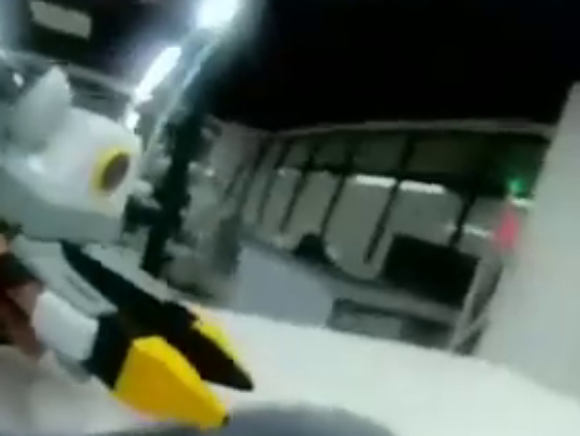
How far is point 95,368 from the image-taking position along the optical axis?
17.4 centimetres

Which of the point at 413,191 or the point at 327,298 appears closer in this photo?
the point at 327,298

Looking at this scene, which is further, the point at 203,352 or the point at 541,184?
the point at 541,184

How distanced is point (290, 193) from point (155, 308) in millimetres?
5546

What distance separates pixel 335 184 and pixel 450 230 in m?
1.800

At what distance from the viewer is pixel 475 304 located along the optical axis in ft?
7.886

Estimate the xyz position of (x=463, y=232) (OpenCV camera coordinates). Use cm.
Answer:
(145.5, 9.3, 352.8)

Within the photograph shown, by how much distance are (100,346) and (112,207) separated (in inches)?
3.38

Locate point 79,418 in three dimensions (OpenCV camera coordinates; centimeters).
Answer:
(-13.2, 10.1, 21.9)

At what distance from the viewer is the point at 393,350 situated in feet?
2.268

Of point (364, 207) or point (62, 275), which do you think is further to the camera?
point (364, 207)

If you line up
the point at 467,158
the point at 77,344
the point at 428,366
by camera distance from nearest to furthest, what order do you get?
the point at 77,344 < the point at 428,366 < the point at 467,158

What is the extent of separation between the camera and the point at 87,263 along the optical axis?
23.4cm

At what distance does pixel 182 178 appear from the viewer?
0.710 m

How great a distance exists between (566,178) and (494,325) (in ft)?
3.324

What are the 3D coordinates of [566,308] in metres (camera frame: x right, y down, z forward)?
(1.484, 0.441, 1.997)

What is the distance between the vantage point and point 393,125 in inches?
180.93

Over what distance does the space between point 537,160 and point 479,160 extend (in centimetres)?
56.0

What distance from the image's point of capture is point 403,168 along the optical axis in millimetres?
4355

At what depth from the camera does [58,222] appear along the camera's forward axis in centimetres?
21.3

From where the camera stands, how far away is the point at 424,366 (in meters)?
0.631

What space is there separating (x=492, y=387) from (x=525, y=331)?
1852mm

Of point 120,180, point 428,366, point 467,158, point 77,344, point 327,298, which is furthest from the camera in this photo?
point 467,158
